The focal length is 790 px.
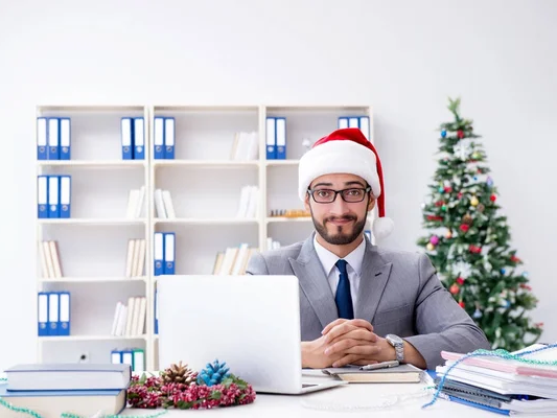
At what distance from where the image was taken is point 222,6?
5.50m

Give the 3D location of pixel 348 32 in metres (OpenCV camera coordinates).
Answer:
(0.49, -1.24, 5.55)

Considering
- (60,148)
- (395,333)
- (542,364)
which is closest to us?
(542,364)

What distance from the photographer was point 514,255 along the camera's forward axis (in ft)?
17.2

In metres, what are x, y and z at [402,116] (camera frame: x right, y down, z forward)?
(0.87, -0.65, 5.53)

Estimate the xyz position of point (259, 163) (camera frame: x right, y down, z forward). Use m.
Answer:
(-0.12, -0.30, 5.19)

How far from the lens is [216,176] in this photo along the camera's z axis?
5460 millimetres

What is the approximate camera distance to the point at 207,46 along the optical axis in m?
5.48

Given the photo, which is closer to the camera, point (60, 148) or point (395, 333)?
point (395, 333)

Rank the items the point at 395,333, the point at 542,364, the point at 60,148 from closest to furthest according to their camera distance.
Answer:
the point at 542,364 → the point at 395,333 → the point at 60,148

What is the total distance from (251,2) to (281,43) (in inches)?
14.0

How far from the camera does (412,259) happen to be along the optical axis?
269cm

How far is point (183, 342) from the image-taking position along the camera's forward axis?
70.1 inches

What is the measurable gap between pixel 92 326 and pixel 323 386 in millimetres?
3871

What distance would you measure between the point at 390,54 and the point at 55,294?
2.80m

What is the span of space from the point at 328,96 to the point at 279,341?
396cm

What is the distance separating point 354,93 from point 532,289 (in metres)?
1.88

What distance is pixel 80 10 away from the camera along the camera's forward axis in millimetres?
5470

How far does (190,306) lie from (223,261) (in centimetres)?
354

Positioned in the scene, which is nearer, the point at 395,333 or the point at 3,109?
the point at 395,333

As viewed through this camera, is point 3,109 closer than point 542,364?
No

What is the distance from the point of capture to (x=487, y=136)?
557 cm

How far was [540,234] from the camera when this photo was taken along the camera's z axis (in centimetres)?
560
